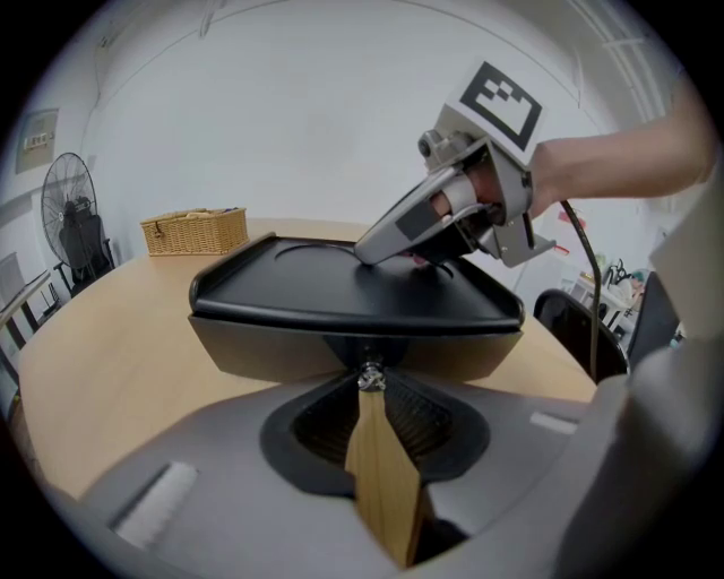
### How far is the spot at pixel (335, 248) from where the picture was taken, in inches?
Maybe 7.7 inches.

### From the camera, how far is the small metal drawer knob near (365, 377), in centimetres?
Roughly 10.7 centimetres from the viewpoint.

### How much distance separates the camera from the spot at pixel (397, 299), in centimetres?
Looks like 12.4 centimetres.

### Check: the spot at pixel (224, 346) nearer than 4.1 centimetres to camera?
no

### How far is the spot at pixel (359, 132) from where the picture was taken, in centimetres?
The spot at pixel (359, 132) sits about 59.6 centimetres away.

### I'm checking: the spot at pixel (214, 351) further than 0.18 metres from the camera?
no

